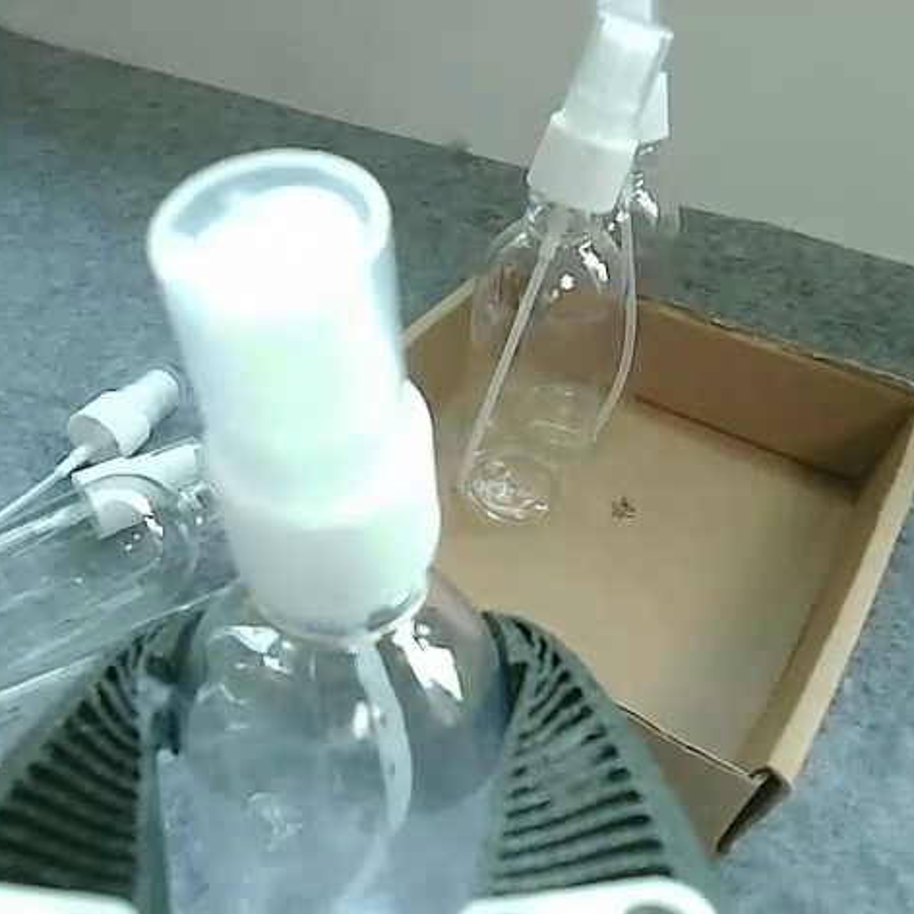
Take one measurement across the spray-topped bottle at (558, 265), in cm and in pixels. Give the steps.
True size ≈ 4.0 cm
Endpoints: (488, 257), (630, 275)
Size in the image = √((630 − 488)² + (275 − 257)²) = 143 px
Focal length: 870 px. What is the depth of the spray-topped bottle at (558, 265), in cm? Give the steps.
Depth = focal length × true size ÷ size in the image = 870 × 4.0 ÷ 143 = 24.3 cm
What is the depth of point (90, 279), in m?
0.389
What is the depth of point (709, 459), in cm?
30.3
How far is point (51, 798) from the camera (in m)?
0.089
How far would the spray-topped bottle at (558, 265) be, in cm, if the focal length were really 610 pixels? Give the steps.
Depth = focal length × true size ÷ size in the image = 610 × 4.0 ÷ 143 = 17.1 cm
